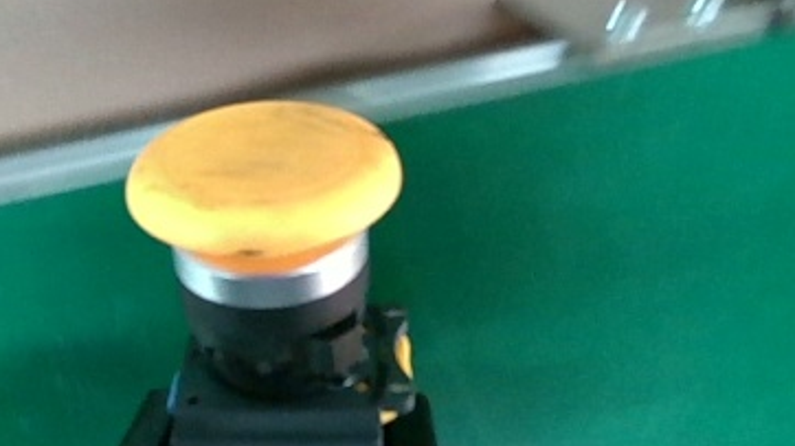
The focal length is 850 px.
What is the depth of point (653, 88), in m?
0.15
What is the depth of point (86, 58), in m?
0.21
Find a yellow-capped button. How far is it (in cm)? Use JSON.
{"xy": [258, 187], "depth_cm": 12.0}
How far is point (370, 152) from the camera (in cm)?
12.6
